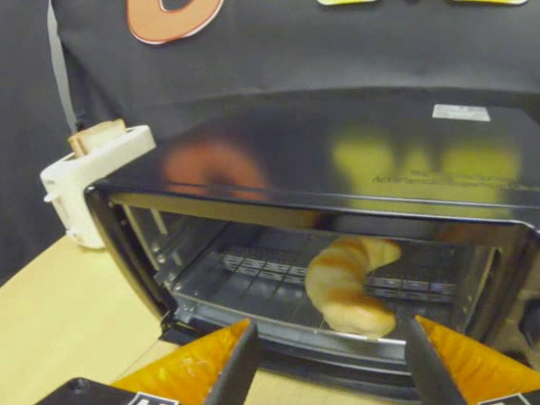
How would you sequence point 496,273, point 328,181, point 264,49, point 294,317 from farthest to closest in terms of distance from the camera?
point 264,49, point 294,317, point 328,181, point 496,273

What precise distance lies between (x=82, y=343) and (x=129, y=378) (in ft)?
1.164

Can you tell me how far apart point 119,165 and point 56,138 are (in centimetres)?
48.1

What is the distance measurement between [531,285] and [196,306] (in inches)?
11.85

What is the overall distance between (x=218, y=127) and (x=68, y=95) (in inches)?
30.31

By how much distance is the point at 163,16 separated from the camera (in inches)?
21.50

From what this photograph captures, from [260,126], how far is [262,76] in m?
0.286

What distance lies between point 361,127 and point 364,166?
9.0 cm

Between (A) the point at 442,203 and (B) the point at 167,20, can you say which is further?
(B) the point at 167,20

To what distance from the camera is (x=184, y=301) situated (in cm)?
32.6

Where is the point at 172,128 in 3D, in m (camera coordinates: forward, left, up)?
(0.689, 0.222, 0.183)

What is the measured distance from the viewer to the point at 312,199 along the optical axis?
163 millimetres

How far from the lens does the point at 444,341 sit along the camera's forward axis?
10.7cm

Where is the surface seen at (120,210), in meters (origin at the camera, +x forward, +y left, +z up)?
(0.261, 0.130, -0.008)

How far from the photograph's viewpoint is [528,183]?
0.137 meters

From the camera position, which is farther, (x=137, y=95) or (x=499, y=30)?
(x=137, y=95)

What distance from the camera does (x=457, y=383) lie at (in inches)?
3.04

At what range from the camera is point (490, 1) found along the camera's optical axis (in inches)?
12.44

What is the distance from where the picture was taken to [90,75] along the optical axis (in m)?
0.719

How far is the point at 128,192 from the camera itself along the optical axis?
0.232 m

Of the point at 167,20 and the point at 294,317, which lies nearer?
the point at 294,317

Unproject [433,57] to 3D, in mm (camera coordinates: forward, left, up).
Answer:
(409, -240, 256)

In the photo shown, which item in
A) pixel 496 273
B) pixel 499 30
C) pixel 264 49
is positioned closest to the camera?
pixel 496 273
